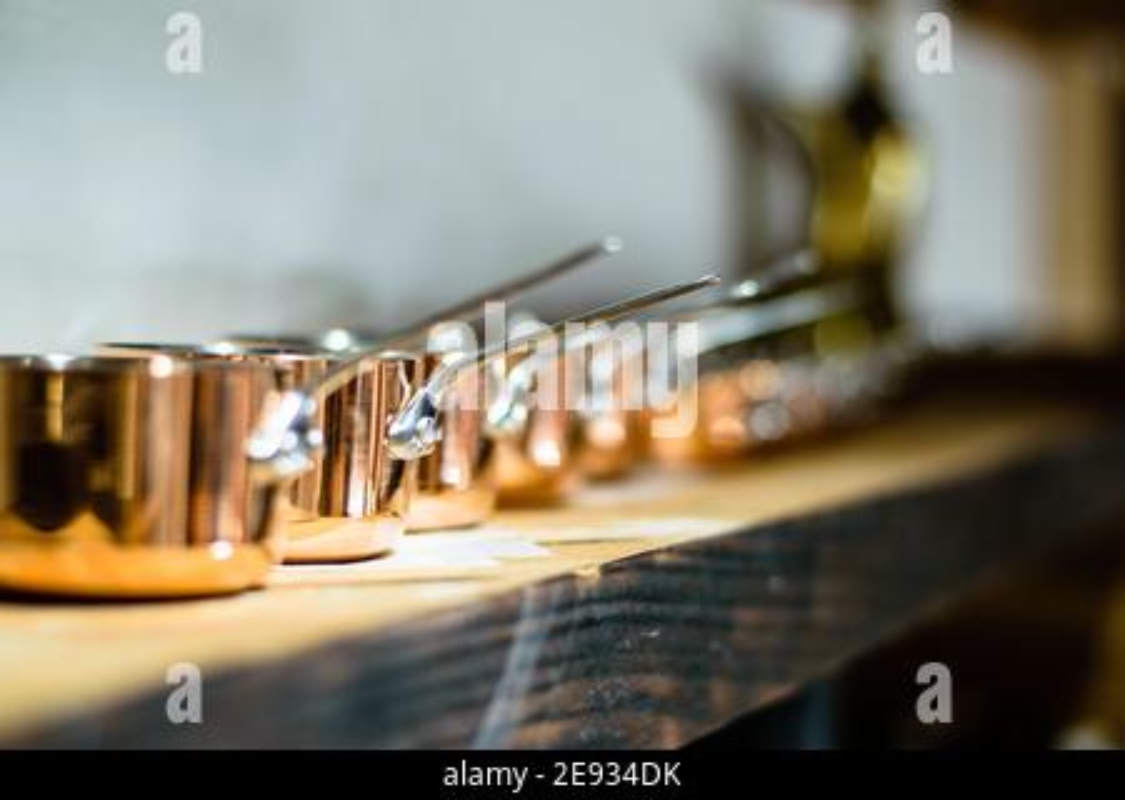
The real-world distance between the small copper pot at (x=351, y=446) and the stainless steel pot handle at (x=446, y=376) is approximately 1.6 in.
